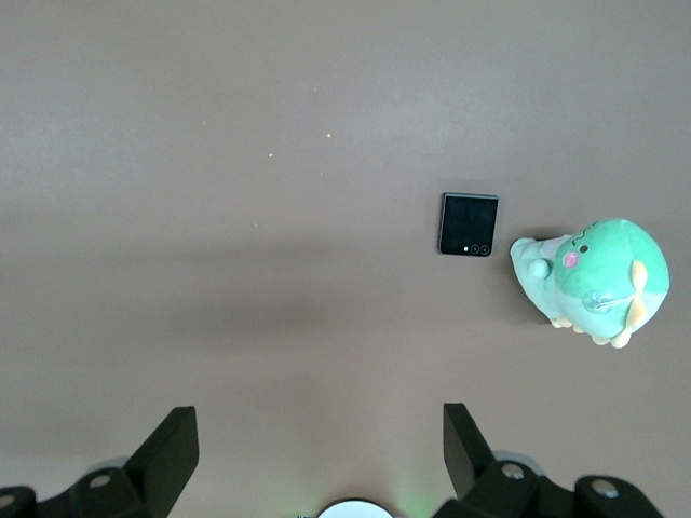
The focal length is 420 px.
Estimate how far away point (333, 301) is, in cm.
60.2
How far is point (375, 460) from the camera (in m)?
0.653
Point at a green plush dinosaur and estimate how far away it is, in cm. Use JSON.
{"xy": [598, 281], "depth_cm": 41.0}
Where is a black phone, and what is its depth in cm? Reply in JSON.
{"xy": [469, 215], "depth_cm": 55.8}
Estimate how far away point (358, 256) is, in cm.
58.8
